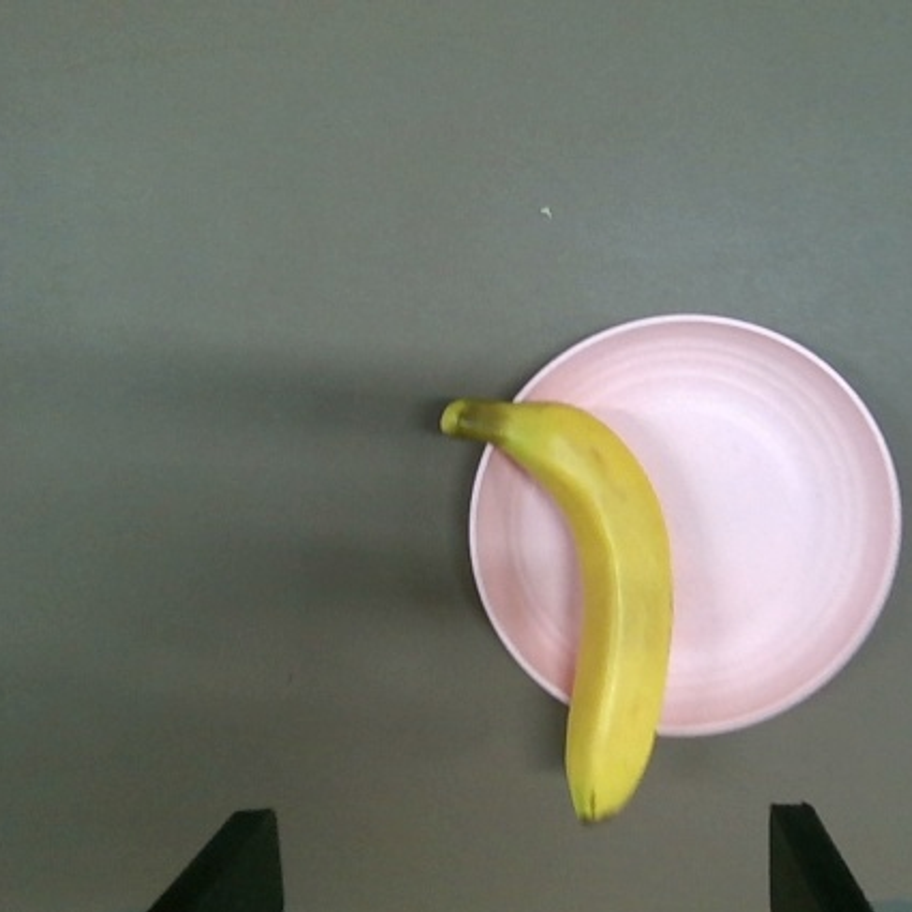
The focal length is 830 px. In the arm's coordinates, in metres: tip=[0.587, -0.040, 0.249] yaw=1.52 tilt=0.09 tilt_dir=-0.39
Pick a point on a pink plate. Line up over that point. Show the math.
Pink plate: pixel (762, 451)
Where the gripper would land: (566, 546)
Offset right in the image ≈ 0.092 m
Offset up in the image ≈ 0.044 m
Image right, in the arm's axes = (cos(yaw), sin(yaw)) = (cos(1.52), sin(1.52)) = (0.051, 0.999)
Image up, in the arm's axes = (-sin(yaw), cos(yaw)) = (-0.999, 0.051)
Move = offset right × image right + offset up × image up = 0.092 × (0.051, 0.999) + 0.044 × (-0.999, 0.051) = (-0.039, 0.094) m
Goal = tip + move = (0.587, -0.040) + (-0.039, 0.094) = (0.548, 0.054) m
Distance to move = √((-0.039)² + 0.094²) = 0.102 m
Lined up already (within 0.02 m)? 0.102 ≥ 0.02, so no
